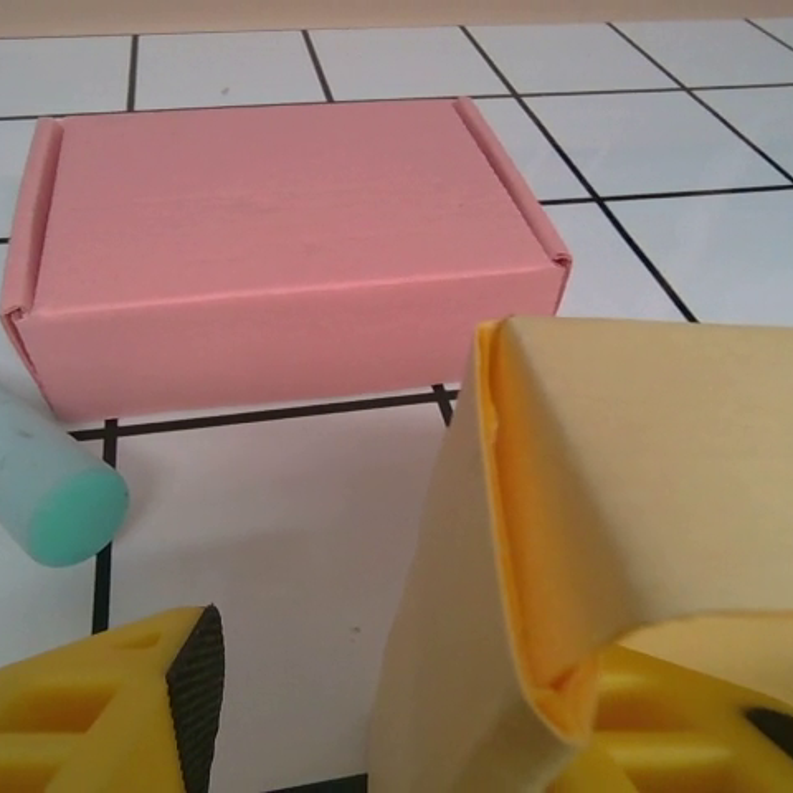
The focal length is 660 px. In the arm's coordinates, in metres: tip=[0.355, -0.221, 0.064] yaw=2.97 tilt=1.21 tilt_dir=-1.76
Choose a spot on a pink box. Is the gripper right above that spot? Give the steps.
Pink box: pixel (278, 248)
Where the gripper would land: (323, 750)
Error right in the picture ≈ -0.016 m
Error up in the picture ≈ 0.117 m
Picture right, in the arm's axes = (cos(yaw), sin(yaw)) = (cos(2.97), sin(2.97)) = (-0.985, 0.171)
Picture up, in the arm's axes = (-sin(yaw), cos(yaw)) = (-0.171, -0.985)
Move = error right × picture right + error up × picture up = -0.016 × (-0.985, 0.171) + 0.117 × (-0.171, -0.985) = (-0.004, -0.118) m
New position = tip + move = (0.355, -0.221) + (-0.004, -0.118) = (0.351, -0.339) m
Distance to move = √((-0.004)² + (-0.118)²) = 0.118 m
Lined up (within 0.02 m)? 0.118 ≥ 0.02, so no
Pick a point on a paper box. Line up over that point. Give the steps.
Paper box: pixel (666, 479)
Where the gripper would land: (323, 750)
Error right in the picture ≈ 0.024 m
Error up in the picture ≈ -0.006 m (measured parallel to the ground, though from here the point appears above the landing spot)
Picture right, in the arm's axes = (cos(yaw), sin(yaw)) = (cos(2.97), sin(2.97)) = (-0.985, 0.171)
Picture up, in the arm's axes = (-sin(yaw), cos(yaw)) = (-0.171, -0.985)
Move = error right × picture right + error up × picture up = 0.024 × (-0.985, 0.171) + (-0.006) × (-0.171, -0.985) = (-0.023, 0.010) m
New position = tip + move = (0.355, -0.221) + (-0.023, 0.010) = (0.332, -0.211) m
Distance to move = √((-0.023)² + 0.010²) = 0.025 m
Lined up before moving (within 0.02 m)? 0.025 ≥ 0.02, so no
